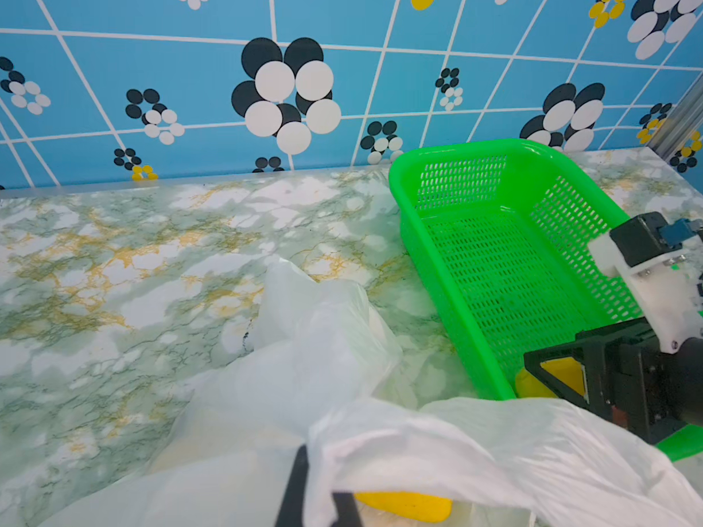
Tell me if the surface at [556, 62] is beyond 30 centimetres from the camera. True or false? true
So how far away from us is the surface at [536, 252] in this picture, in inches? 22.3
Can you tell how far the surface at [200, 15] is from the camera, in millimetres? 435
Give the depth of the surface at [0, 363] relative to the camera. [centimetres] 36.9
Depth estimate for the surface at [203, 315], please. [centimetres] 43.6
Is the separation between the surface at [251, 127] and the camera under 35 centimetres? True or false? false
